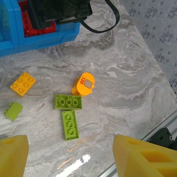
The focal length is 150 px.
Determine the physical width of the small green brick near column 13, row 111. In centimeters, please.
2.2 centimeters
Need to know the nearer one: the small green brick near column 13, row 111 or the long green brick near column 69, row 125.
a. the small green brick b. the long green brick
a. the small green brick
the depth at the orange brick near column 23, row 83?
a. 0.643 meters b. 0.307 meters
b. 0.307 meters
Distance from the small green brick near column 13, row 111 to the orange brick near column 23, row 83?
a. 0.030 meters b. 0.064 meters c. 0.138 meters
b. 0.064 meters
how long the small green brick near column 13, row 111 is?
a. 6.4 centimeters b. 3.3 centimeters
b. 3.3 centimeters
